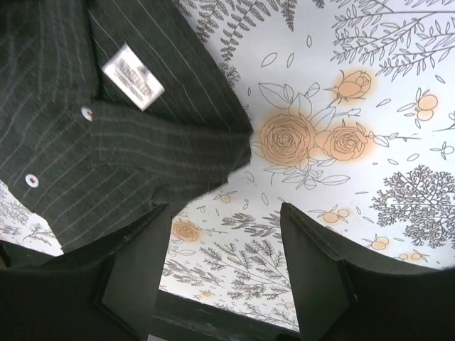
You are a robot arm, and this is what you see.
To look directly at the white neck label at pixel (125, 69), should a person facing the camera head-on turn left or right?
Right
Which way should I slide the crop box to centre the pale button at pixel (87, 113), left or right?
Left
